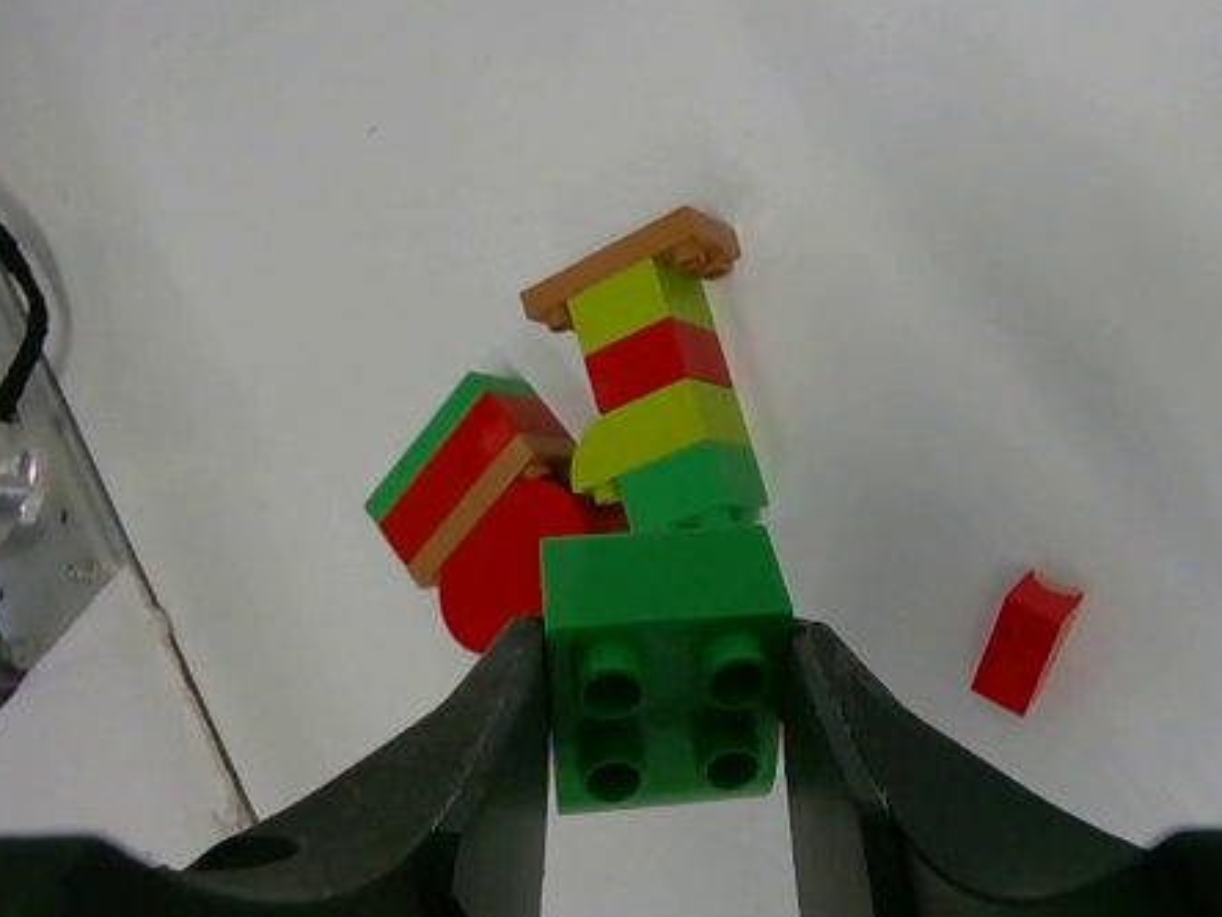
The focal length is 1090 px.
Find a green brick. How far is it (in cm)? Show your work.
Position in the image: (705, 486)
Endpoints: (621, 490), (761, 479)
Span in pixels = √((761 − 621)² + (490 − 479)²) = 140 px
Physical span ≈ 4.2 cm
Distance from the camera = focal length × physical span / span in pixels = 1090 × 4.2 / 140 = 32.7 cm
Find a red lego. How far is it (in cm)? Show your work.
Position in the image: (1036, 618)
Endpoints: (995, 701), (1048, 589)
Span in pixels = √((1048 − 995)² + (701 − 589)²) = 124 px
Physical span ≈ 3.3 cm
Distance from the camera = focal length × physical span / span in pixels = 1090 × 3.3 / 124 = 29.0 cm
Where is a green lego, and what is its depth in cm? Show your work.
Position in the image: (667, 626)
Endpoints: (662, 533), (680, 800)
Span in pixels = √((680 − 662)² + (800 − 533)²) = 268 px
Physical span ≈ 3.6 cm
Distance from the camera = focal length × physical span / span in pixels = 1090 × 3.6 / 268 = 14.6 cm
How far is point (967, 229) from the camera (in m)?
0.307
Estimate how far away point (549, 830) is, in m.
0.365
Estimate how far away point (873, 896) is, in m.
0.080
